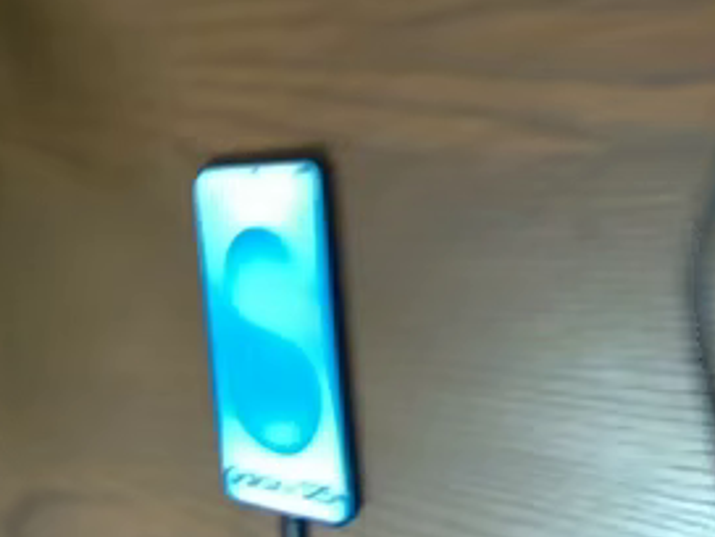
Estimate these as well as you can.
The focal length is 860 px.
length estimate for the phone at 264,198	15.9 centimetres.
the phone at 264,198 depth estimate	36.9 centimetres.
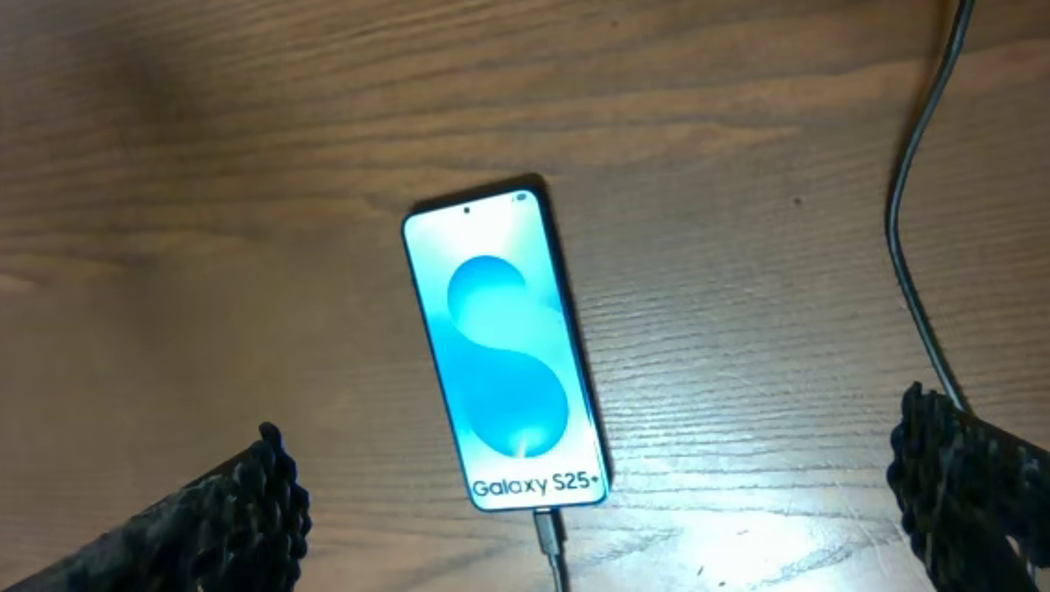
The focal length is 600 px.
the phone at 477,234 depth estimate	28.4 centimetres.
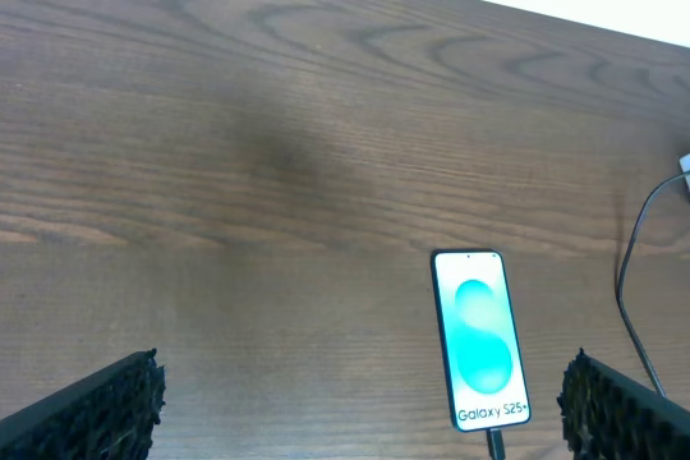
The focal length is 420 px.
the phone at 488,400 depth estimate	36.0 centimetres.
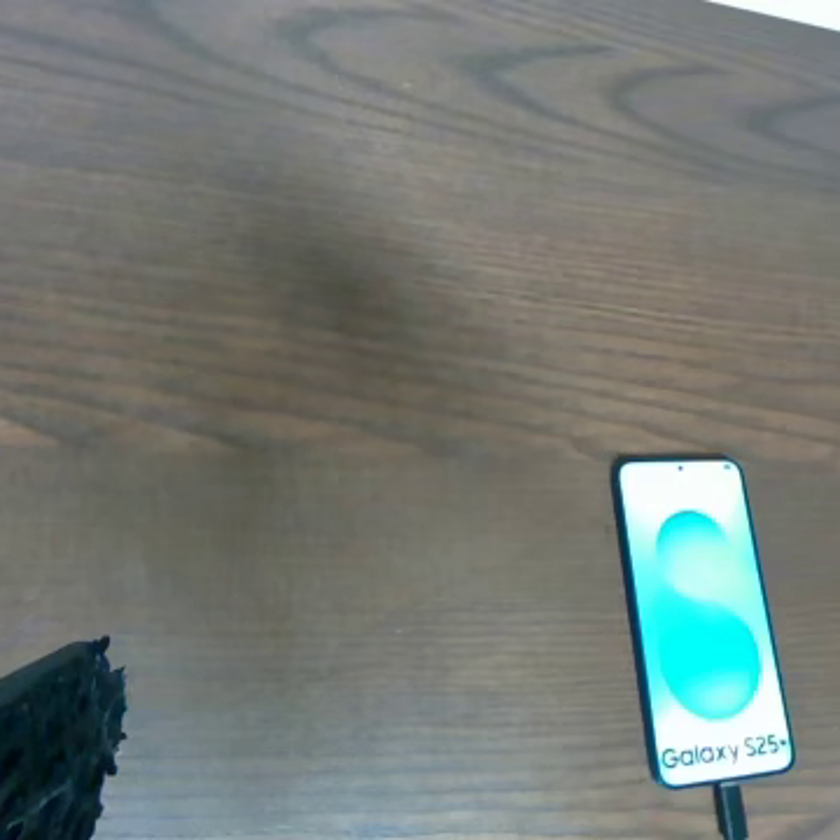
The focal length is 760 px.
the phone at 717,731 depth estimate	36.0 centimetres.
